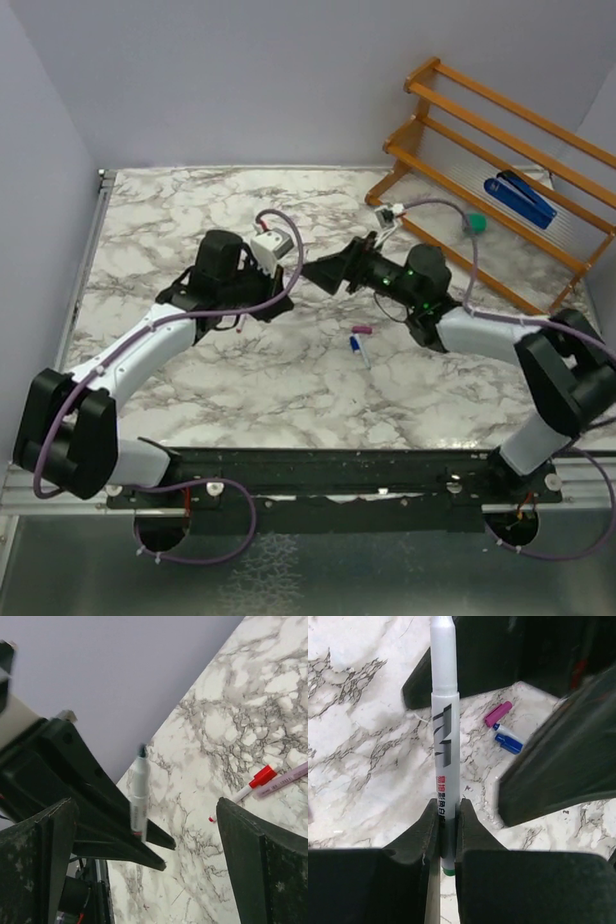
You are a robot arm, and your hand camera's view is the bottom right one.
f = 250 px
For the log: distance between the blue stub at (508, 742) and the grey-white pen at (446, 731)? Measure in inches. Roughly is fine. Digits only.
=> 9
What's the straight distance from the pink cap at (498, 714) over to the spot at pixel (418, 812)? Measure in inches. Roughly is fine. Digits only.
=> 6
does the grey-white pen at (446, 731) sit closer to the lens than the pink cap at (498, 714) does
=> yes
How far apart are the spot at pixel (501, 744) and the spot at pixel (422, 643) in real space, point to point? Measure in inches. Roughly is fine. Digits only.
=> 6
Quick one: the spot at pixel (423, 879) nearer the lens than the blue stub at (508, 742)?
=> yes
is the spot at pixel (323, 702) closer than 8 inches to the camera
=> no
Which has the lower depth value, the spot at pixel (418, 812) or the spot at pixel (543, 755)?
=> spot at pixel (543, 755)
